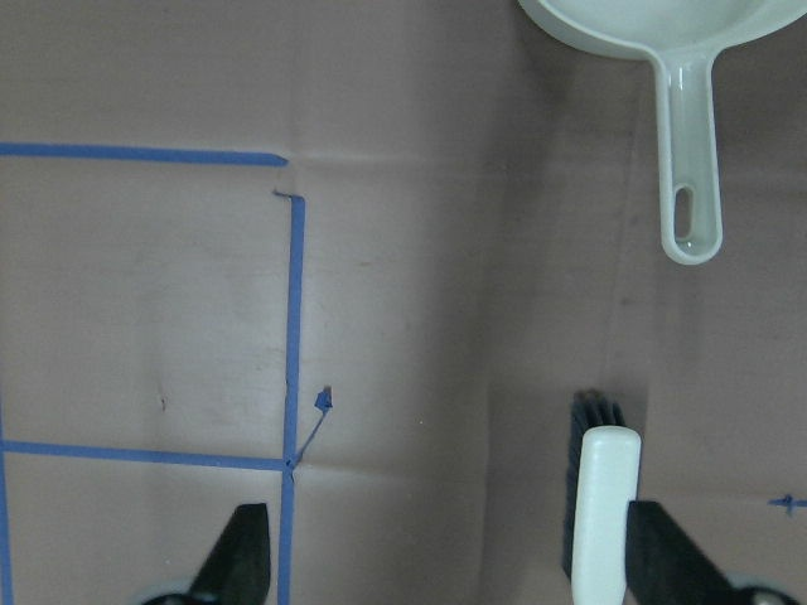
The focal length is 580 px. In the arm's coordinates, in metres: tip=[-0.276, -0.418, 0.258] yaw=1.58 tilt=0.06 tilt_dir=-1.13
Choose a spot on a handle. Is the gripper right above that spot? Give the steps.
Handle: at (687, 150)
Where the gripper would land: (445, 330)
Gap right in the picture ~ 0.141 m
Gap up in the picture ~ 0.118 m
Picture right, in the arm's axes = (cos(yaw), sin(yaw)) = (cos(1.58), sin(1.58)) = (-0.009, 1.000)
Picture up, in the arm's axes = (-sin(yaw), cos(yaw)) = (-1.000, -0.009)
Move = gap right * picture right + gap up * picture up = 0.141 * (-0.009, 1.000) + 0.118 * (-1.000, -0.009) = (-0.119, 0.140) m
New position = tip + move = (-0.276, -0.418) + (-0.119, 0.140) = (-0.395, -0.278) m
Length of the move = sqrt((-0.119)**2 + 0.140**2) = 0.184 m
Lined up (within 0.02 m)? 0.184 >= 0.02, so no
